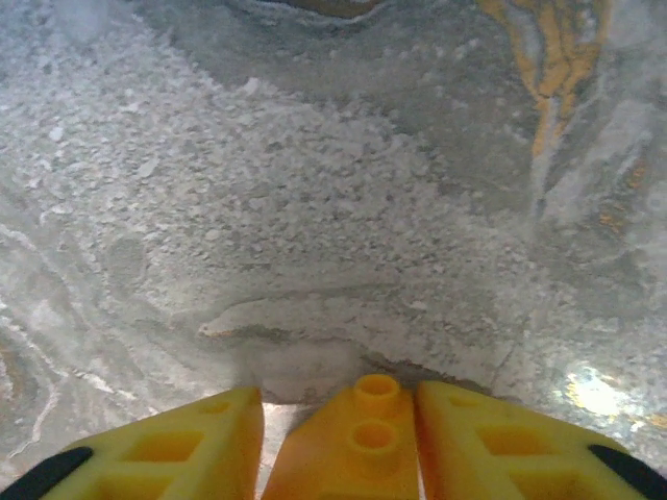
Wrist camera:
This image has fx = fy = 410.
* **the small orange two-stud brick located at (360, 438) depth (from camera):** 3.0 inches
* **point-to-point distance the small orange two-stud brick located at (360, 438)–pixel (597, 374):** 2.1 inches
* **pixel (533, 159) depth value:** 3.1 inches
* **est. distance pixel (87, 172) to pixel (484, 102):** 3.4 inches
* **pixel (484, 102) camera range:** 3.1 inches
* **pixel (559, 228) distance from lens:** 3.2 inches
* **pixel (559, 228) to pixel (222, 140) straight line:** 2.8 inches
